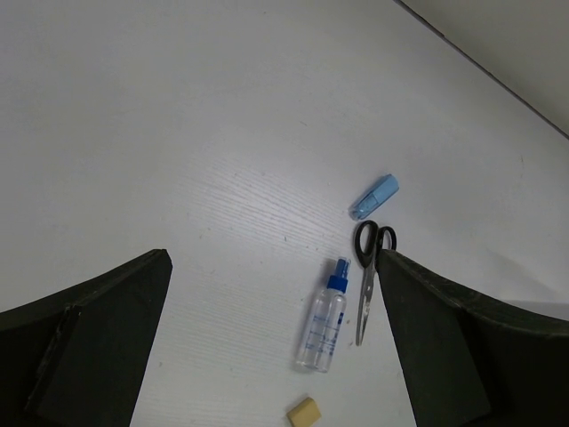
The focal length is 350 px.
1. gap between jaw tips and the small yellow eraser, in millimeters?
302 mm
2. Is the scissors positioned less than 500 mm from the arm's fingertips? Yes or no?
yes
